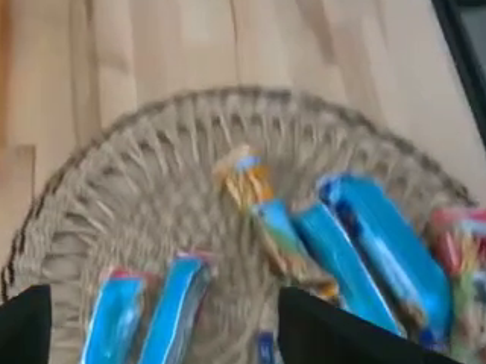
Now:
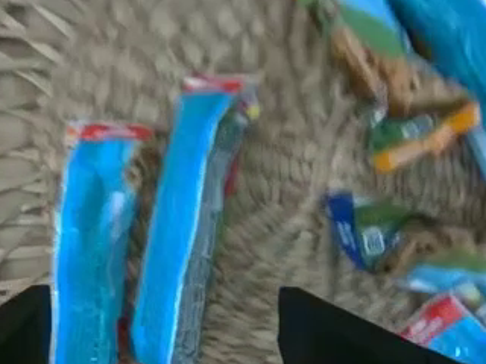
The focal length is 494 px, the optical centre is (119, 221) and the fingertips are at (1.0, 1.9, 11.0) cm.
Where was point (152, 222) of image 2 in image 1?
[147, 334]
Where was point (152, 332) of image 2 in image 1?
out of view
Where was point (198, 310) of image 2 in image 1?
out of view
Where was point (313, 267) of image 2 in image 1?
out of view
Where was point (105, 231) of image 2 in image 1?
[119, 332]
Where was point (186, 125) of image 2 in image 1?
[174, 275]
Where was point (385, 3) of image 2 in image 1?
[290, 225]
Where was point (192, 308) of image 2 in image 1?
out of view
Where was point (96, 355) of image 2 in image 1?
out of view
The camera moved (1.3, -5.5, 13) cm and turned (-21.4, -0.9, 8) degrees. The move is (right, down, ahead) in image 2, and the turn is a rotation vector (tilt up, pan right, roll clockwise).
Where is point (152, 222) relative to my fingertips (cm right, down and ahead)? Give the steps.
In image 1: (147, 334)
Lens distortion: small
With the camera's turn undone = (147, 334) rotated by (21.4, 0.9, -8) degrees = (157, 142)
Shift in y = 142 - 222 = -80 px
Pixels from centre = 142 - 221 = -79 px
Depth = (focal length * move down - pixels from centre * move ahead) / shift = (494 * (-5.5) - (-79) * 13) / (-80) = (-2717 - (-1027)) / (-80) = -1690 / (-80) = 21.1 cm
Right of the camera = (x - centre x) * depth / focal length = (152 - 119) * 21.1 / 494 = 1.4 cm
Down from the camera = (y - centre y) * depth / focal length = (222 - 221) * 21.1 / 494 = 0.0 cm
Offset = (right, down, depth) - fingertips = (1.4, 0.0, 21.1) - (1.0, 1.9, 11.0) = (0.4, -1.9, 10.1) cm
Between the fingers? no
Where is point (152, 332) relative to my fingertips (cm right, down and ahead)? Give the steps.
In image 1: out of view, so can't triangulate
Estimated depth: about 19.7 cm
Right of the camera = (x - centre x) * depth / focal length = (152 - 119) * 19.7 / 494 = 1.3 cm
Down from the camera = (y - centre y) * depth / focal length = (332 - 221) * 19.7 / 494 = 4.4 cm
Offset = (right, down, depth) - fingertips = (1.3, 4.4, 19.7) - (1.0, 1.9, 11.0) = (0.3, 2.5, 8.7) cm
Between the fingers? no
